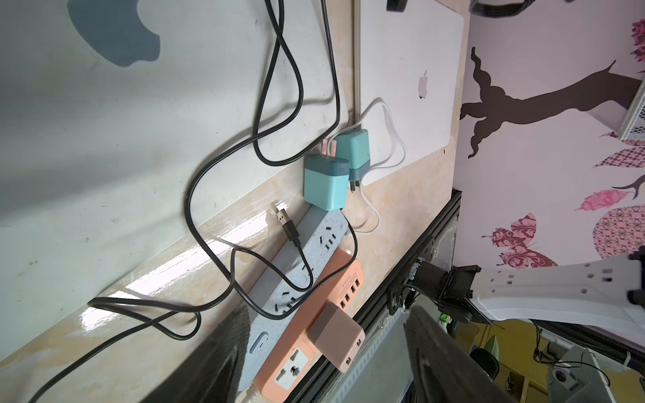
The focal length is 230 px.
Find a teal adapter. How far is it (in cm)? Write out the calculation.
Location: (326, 170)
Endpoints: (304, 181), (347, 184)
Size in the image = √((347 - 304)² + (184 - 181)²) = 43 px
Physical size ≈ 4.2 cm
Distance = focal length · physical size / size in the image = 230 · 4.2 / 43 = 22.5 cm
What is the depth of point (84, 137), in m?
0.107
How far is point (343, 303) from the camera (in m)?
0.281
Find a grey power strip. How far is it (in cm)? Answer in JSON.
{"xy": [323, 225], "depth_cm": 22.8}
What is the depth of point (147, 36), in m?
0.116
